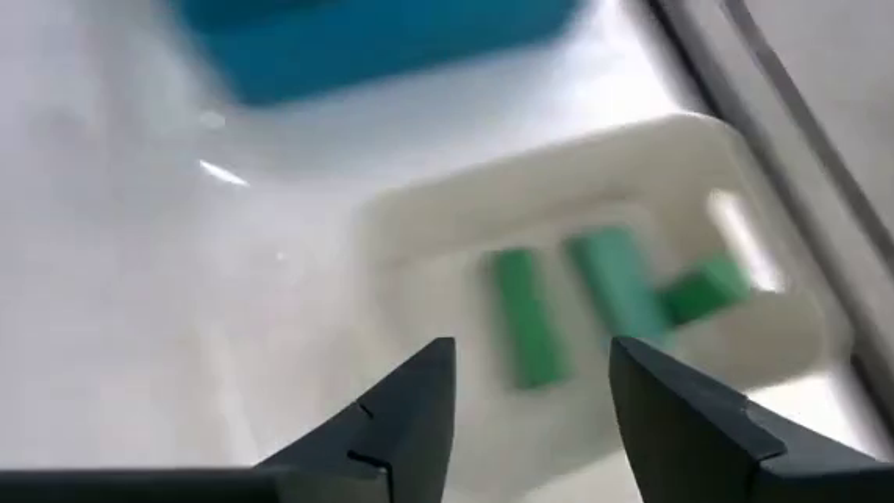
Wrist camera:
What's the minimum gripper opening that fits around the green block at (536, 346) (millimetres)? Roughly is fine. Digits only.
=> 24
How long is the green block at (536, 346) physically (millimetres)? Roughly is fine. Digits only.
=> 74
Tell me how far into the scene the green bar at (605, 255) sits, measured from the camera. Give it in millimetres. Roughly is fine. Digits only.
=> 270
